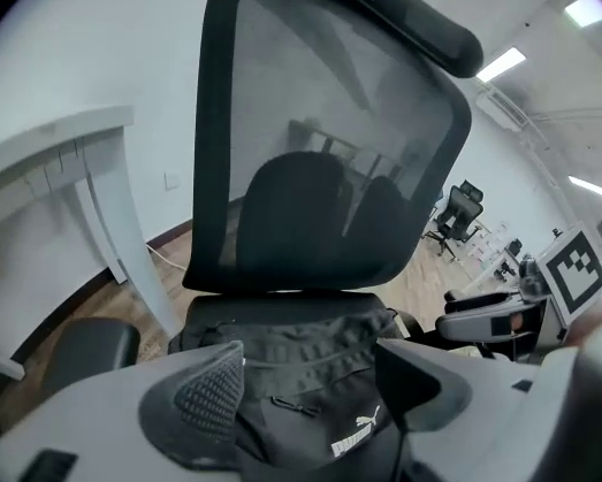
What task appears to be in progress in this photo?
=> Handling a bag on a chair
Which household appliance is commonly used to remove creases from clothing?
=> An iron
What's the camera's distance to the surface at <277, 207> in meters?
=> 0.244
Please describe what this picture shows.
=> The picture shows a wide-angle view of a room with a wooden floor, in which a gripper is positioned before a black mesh-backed office chair with a black Puma bag on it.
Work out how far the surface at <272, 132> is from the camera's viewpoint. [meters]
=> 0.200
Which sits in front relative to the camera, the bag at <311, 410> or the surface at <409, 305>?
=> bag at <311, 410>
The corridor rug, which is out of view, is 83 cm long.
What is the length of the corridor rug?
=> 83 cm
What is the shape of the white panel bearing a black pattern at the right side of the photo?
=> The panel is roughly square.
